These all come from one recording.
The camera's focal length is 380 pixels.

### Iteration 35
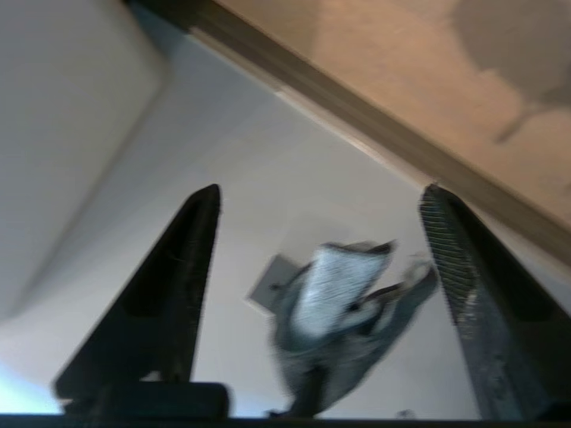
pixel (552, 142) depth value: 46 centimeters
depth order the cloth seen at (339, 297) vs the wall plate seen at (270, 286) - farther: The wall plate
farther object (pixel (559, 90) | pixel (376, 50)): Pixel (376, 50)

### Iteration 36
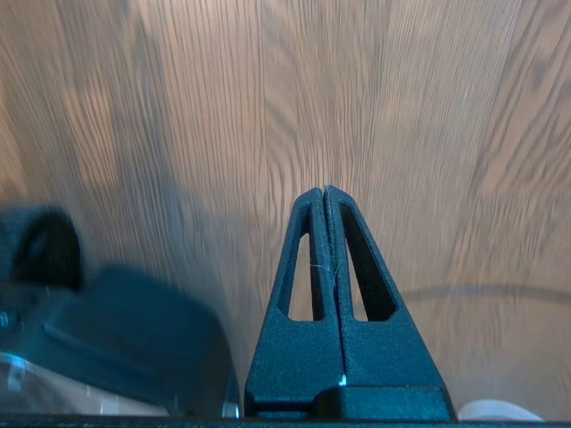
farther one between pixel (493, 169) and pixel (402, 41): Pixel (493, 169)
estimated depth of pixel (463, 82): 40 centimeters
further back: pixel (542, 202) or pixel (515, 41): Pixel (542, 202)
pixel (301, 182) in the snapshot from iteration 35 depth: 65 centimeters
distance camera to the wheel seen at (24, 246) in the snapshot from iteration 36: 43 centimeters
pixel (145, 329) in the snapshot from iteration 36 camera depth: 43 centimeters
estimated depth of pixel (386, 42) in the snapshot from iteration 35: 49 centimeters
